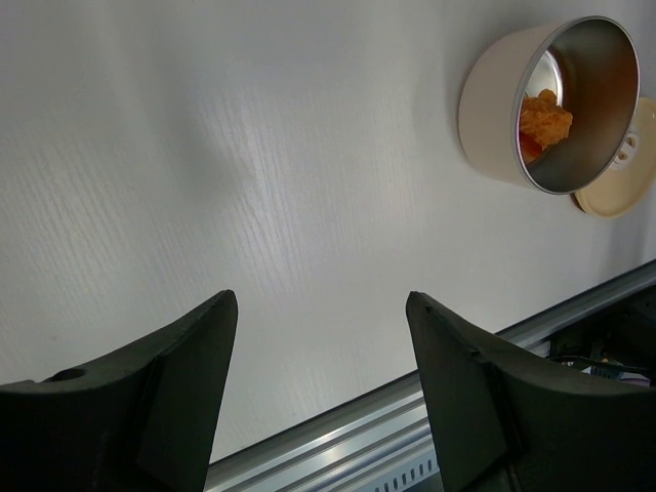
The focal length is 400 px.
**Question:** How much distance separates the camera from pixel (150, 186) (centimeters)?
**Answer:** 24.1 cm

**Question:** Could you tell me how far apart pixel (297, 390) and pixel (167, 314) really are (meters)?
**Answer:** 0.129 m

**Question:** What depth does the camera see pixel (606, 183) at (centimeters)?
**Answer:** 38.6 cm

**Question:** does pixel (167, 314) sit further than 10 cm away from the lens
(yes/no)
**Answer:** yes

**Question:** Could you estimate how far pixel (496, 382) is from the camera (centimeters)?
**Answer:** 7.5 cm

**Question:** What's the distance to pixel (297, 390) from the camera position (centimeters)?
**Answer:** 33.5 cm

